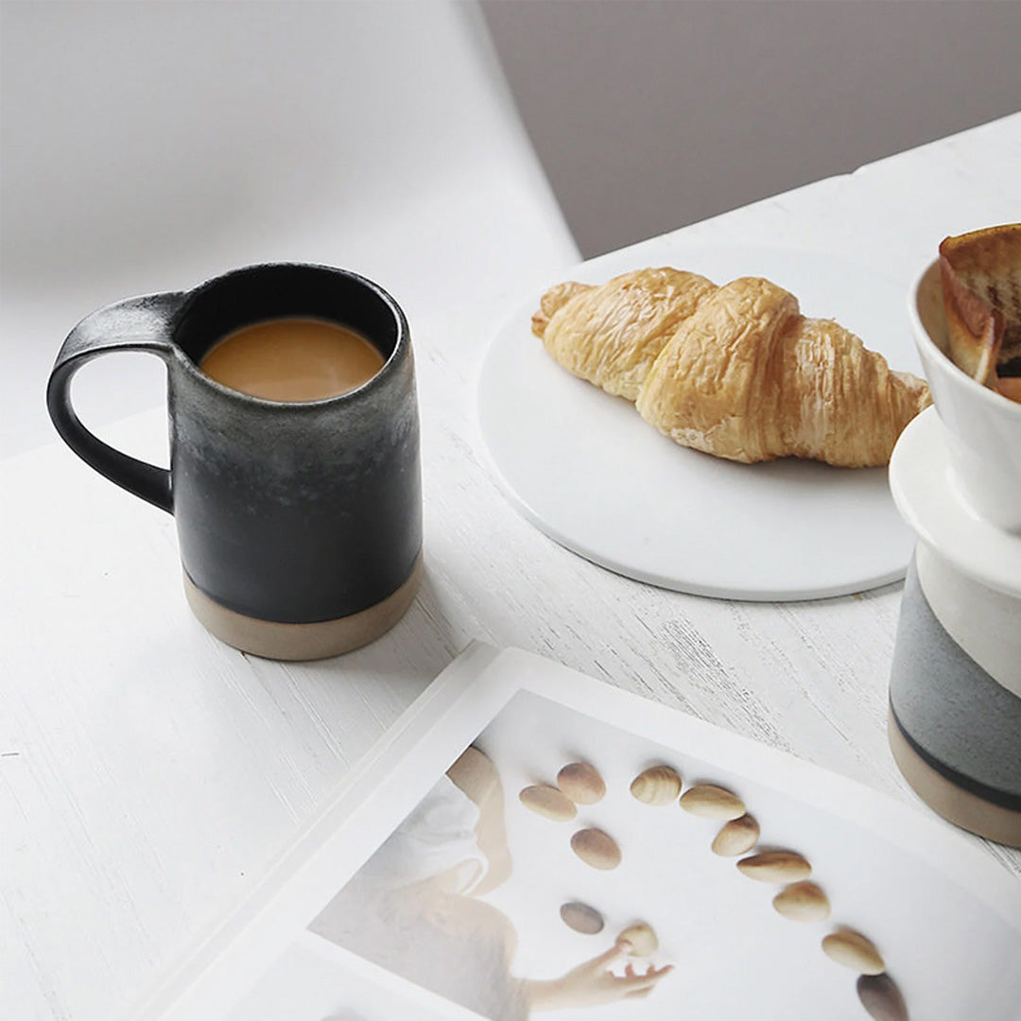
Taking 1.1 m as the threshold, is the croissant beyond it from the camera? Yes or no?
no

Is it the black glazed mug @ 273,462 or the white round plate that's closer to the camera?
the black glazed mug

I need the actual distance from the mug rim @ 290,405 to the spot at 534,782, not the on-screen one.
0.156 m

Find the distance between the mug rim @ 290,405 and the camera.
0.721 m

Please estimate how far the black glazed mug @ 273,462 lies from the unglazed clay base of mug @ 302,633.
0.082 m

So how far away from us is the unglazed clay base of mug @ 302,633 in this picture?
0.785 m

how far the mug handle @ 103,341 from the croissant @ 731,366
0.262 m

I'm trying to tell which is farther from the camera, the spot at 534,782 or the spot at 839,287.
the spot at 839,287

